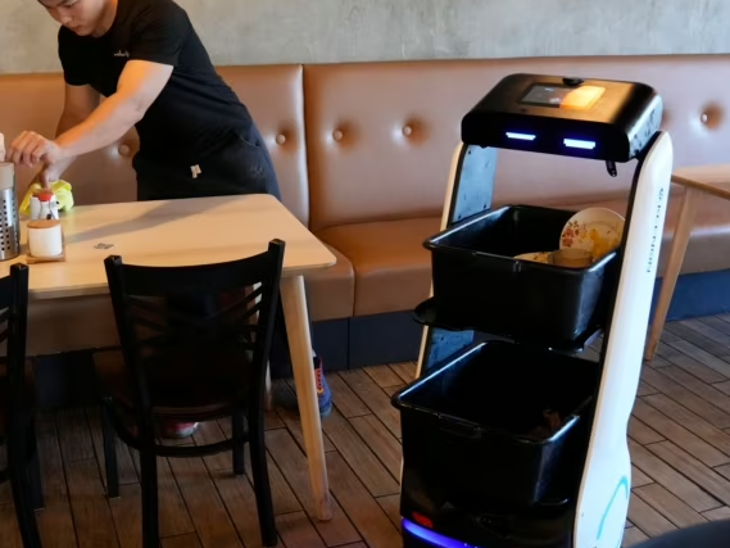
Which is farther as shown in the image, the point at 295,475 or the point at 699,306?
the point at 699,306

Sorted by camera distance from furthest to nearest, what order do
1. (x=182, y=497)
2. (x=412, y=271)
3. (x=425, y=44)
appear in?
(x=425, y=44) > (x=412, y=271) > (x=182, y=497)

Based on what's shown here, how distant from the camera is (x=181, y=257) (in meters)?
2.39

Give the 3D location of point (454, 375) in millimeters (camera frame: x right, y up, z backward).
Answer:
(211, -238, -2338)

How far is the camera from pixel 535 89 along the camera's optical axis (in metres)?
2.10

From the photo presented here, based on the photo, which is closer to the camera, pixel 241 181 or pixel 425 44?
pixel 241 181

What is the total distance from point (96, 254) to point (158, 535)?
0.71 metres

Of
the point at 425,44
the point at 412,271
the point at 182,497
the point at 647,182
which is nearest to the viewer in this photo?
the point at 647,182

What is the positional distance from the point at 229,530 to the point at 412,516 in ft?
1.84

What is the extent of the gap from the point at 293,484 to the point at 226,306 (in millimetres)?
539

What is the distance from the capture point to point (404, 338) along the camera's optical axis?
3591 mm

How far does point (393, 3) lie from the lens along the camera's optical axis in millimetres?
3893

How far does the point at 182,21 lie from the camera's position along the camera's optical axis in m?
2.72

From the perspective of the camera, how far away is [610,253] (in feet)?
6.64

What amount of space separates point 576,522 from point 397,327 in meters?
1.53

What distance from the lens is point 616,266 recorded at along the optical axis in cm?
201

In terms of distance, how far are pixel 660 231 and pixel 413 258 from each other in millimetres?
1397

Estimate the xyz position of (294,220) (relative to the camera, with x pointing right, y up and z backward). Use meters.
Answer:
(-0.19, 0.15, -2.70)

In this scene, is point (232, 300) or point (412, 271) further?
point (412, 271)

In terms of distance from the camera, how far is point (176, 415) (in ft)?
7.69

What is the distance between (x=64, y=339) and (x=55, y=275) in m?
0.80

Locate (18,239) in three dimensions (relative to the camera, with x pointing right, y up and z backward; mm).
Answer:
(-839, 84, -2409)

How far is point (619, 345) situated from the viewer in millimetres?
2040
